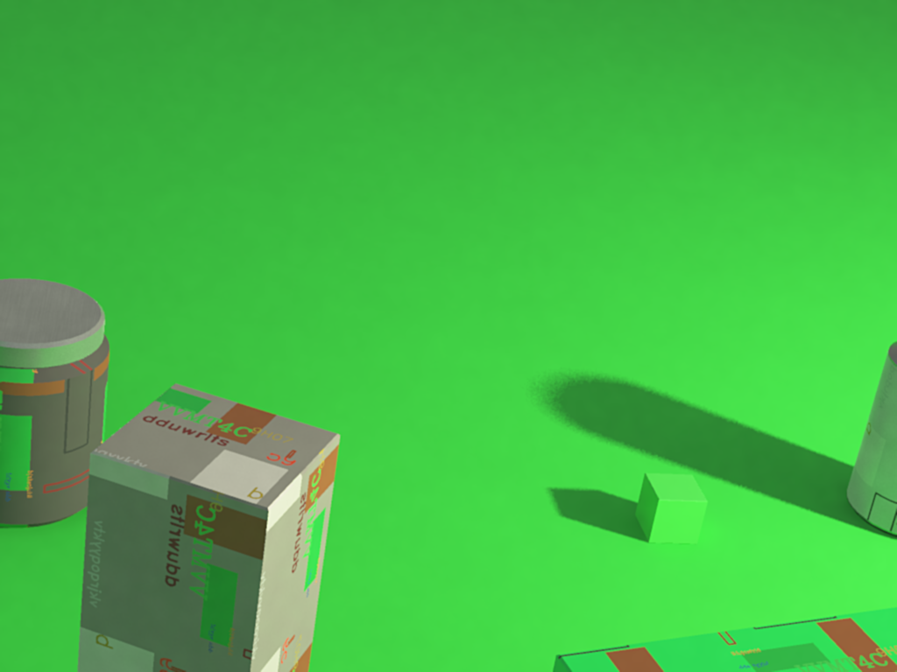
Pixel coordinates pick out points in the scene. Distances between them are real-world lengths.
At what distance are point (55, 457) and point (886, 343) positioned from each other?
2.247 feet

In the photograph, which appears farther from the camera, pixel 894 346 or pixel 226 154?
pixel 226 154

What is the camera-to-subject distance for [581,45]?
6.327 feet

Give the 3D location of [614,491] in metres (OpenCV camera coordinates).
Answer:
(0.102, 0.095, 1.013)

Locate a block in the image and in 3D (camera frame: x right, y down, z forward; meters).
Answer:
(671, 508), at (0.129, 0.100, 0.956)

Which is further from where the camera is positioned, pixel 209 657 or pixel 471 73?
pixel 471 73

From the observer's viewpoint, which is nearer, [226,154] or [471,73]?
[226,154]

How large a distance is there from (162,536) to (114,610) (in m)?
0.04

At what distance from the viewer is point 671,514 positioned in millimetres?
958

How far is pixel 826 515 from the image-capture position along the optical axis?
40.30 inches

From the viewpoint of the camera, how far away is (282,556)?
0.60 m

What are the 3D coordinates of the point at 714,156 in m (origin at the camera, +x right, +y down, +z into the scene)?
(0.263, -0.178, 1.631)

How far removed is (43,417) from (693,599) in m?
0.37

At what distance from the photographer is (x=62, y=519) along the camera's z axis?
35.17 inches

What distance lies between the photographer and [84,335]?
0.85m

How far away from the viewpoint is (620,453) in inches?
41.60

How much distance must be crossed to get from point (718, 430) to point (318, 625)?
0.37 m

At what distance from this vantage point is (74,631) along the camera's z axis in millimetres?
813
